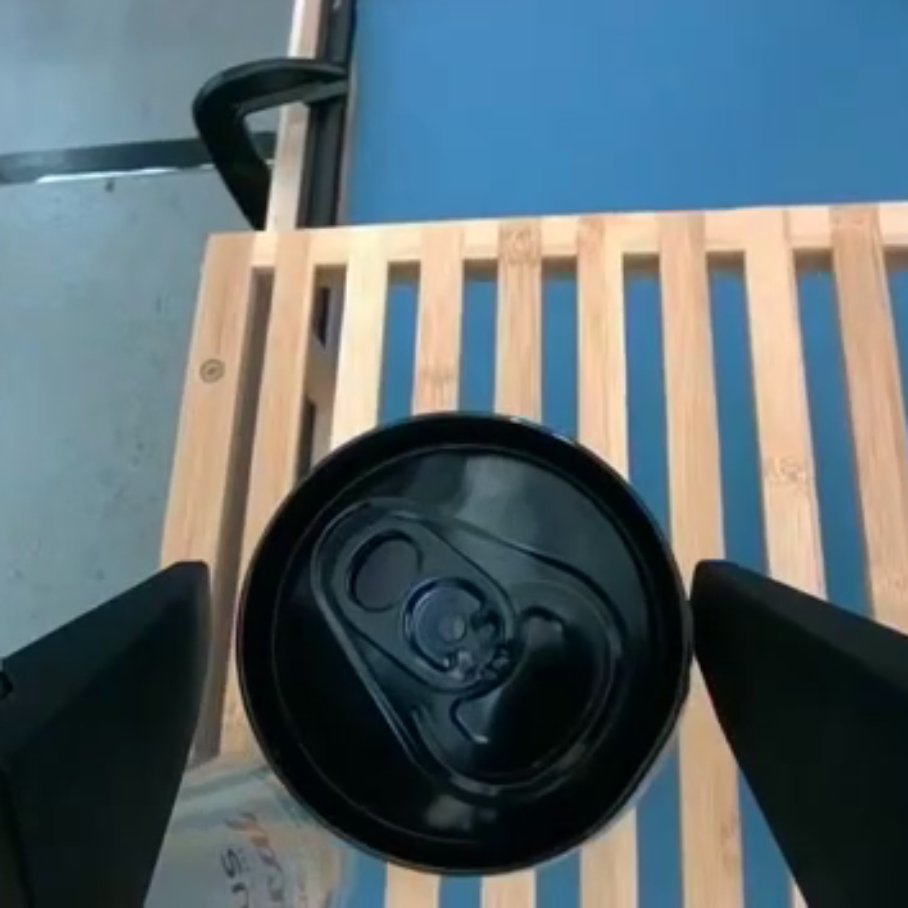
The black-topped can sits 0.5 centimeters from the gripper's fingertips.
